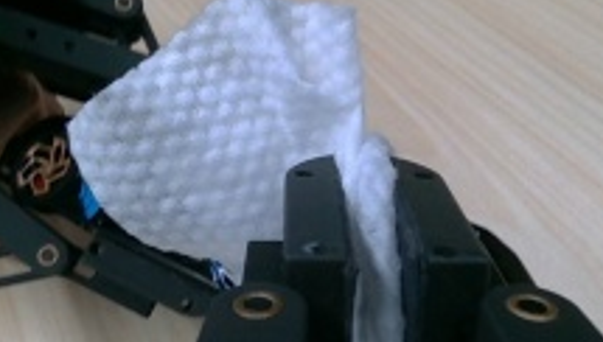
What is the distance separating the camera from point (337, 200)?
88mm

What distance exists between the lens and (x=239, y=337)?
0.206 feet

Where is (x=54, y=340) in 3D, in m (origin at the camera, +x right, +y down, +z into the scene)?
(-0.082, 0.056, 0.202)

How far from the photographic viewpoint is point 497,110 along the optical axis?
22.3 cm

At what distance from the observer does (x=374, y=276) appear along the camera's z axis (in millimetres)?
89

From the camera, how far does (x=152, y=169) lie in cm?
11.4

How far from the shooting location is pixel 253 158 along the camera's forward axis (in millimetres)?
116

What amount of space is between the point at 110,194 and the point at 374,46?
16.7cm

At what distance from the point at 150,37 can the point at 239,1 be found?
6.6 cm

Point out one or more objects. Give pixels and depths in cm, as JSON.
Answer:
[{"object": "wipe", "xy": [220, 138], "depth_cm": 11.4}]

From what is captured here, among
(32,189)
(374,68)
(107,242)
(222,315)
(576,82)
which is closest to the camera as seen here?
(222,315)

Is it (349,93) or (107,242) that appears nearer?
(349,93)

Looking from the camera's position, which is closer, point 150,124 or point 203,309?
point 150,124

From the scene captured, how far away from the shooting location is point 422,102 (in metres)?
0.23

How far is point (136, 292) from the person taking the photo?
15.7 cm

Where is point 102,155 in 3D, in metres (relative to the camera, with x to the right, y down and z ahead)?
(-0.037, -0.003, 0.113)

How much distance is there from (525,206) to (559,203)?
0.034 ft

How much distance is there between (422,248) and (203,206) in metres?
0.05
